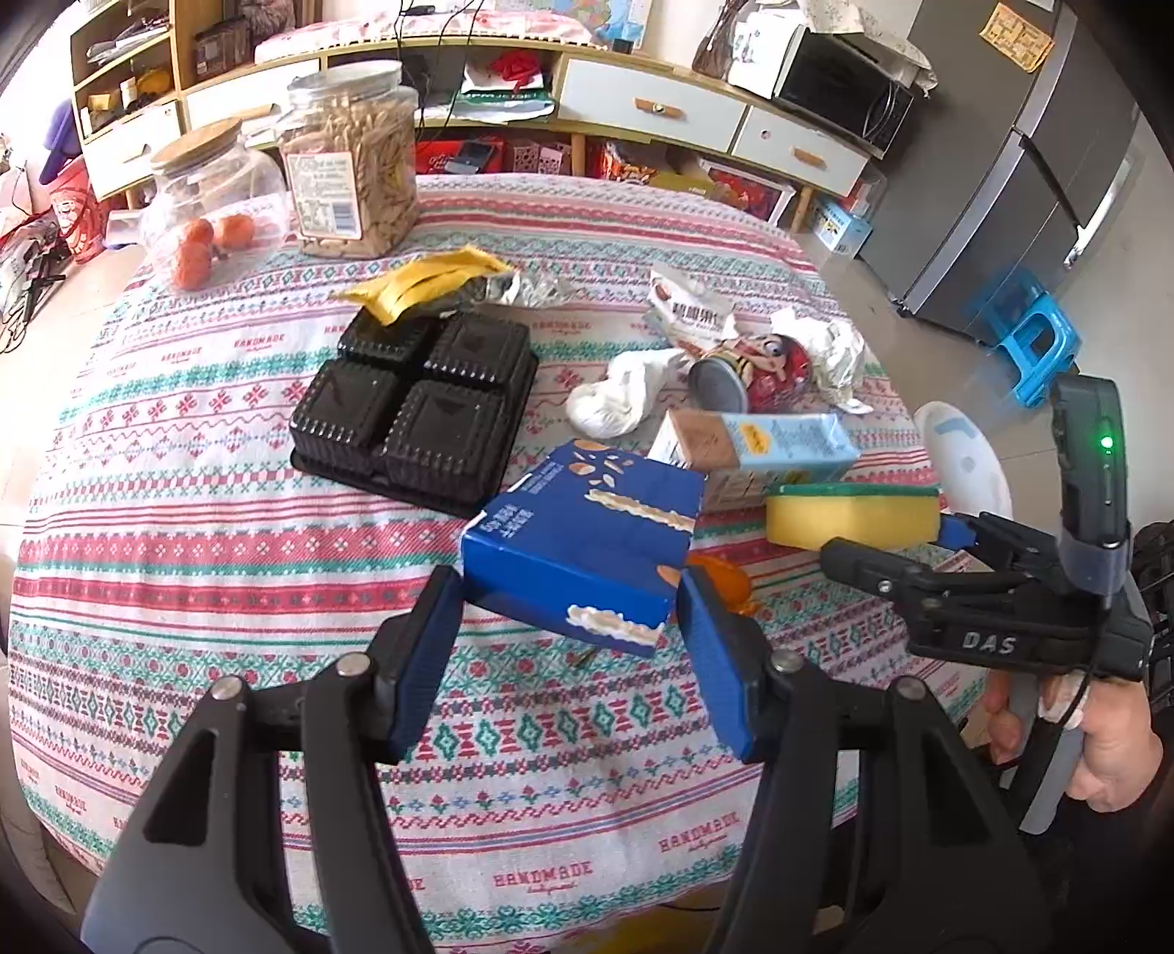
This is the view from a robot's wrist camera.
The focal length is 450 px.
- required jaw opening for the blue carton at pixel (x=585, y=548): 5.3 cm
